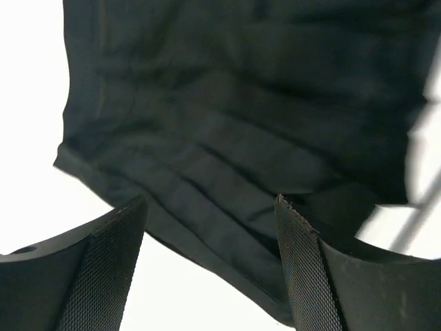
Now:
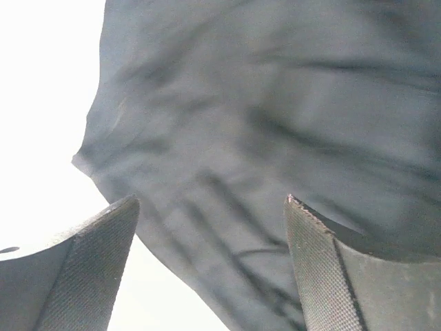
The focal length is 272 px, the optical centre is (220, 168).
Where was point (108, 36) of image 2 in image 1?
[77, 18]
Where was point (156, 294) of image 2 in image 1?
[168, 279]
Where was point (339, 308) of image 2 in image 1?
on the gripper
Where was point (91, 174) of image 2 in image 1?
[80, 169]
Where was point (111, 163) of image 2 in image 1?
[101, 153]
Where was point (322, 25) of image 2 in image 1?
out of view
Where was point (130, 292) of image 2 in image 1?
[140, 283]
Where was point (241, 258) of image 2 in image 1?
[248, 223]
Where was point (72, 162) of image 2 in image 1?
[56, 159]
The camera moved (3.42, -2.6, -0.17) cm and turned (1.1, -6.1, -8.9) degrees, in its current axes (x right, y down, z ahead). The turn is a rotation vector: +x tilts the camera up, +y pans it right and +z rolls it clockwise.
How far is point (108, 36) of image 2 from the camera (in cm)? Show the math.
Match in image 1: (77, 18)
Lens distortion: small
Corrected for the turn = (77, 18) rotated by (-1.1, 6.1, 8.9) degrees = (136, 14)
Shift in x = 136 − 108 = 28 px
Pixels from centre = 136 − 220 = -84 px
Depth = (focal length × move right − pixels from centre × move ahead) / shift = (272 × 3.42 − (-84) × (-0.17)) / 28 = (930.24 − 14.28) / 28 = 915.96 / 28 = 32.7 cm
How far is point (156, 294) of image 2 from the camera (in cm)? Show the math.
Match in image 1: (168, 279)
Lens distortion: small
Corrected for the turn = (168, 279) rotated by (-1.1, 6.1, 8.9) degrees = (180, 276)
Shift in x = 180 − 156 = 24 px
Pixels from centre = 180 − 220 = -40 px
Depth = (focal length × move right − pixels from centre × move ahead) / shift = (272 × 3.42 − (-40) × (-0.17)) / 24 = (930.24 − 6.8) / 24 = 923.44 / 24 = 38.5 cm
